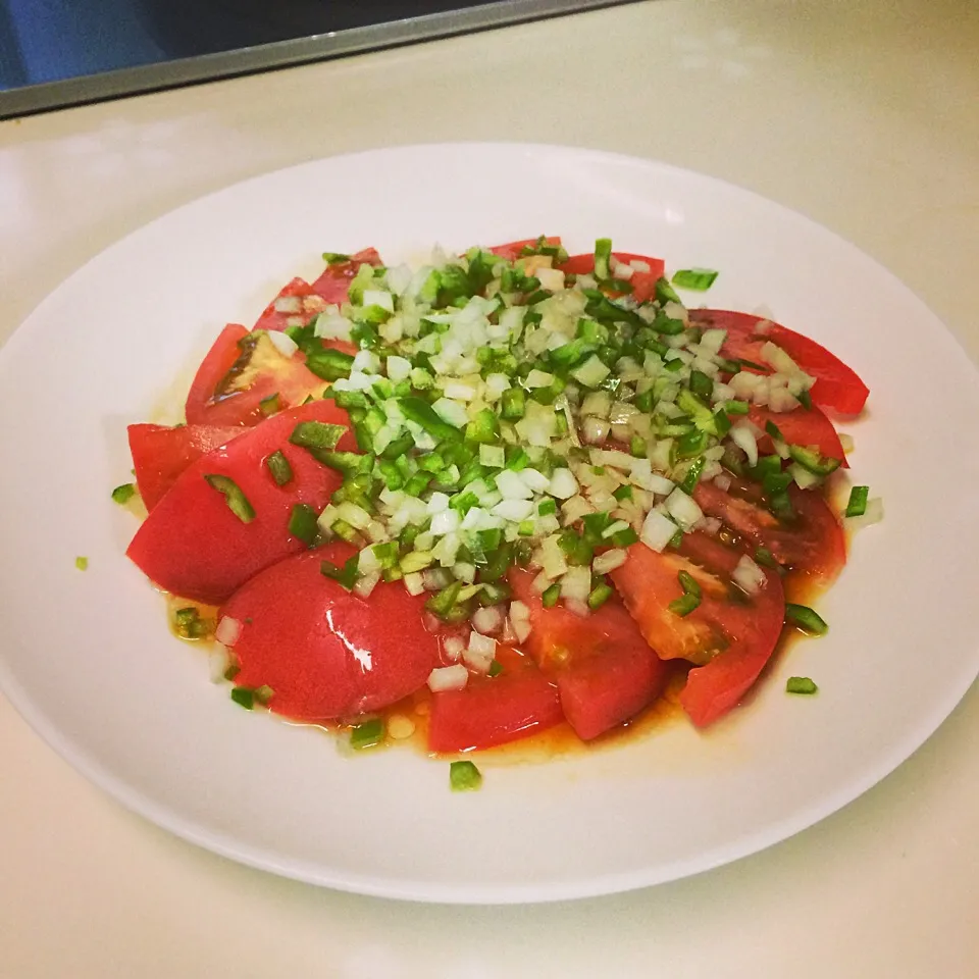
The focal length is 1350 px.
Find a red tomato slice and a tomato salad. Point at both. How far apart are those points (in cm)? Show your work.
Red tomato slice: at (208, 521), depth ≈ 34.6 cm
Tomato salad: at (495, 497), depth ≈ 35.4 cm
Gap in the image plane ≈ 7.4 cm
Depth gap = 35.4 - 34.6 = 0.8 cm
Total distance = √(gap in the image plane² + depth gap²) = √(7.4² + 0.8²) = 7.4 cm
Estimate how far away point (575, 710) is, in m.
0.33
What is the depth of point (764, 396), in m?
0.38
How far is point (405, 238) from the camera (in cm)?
43.6
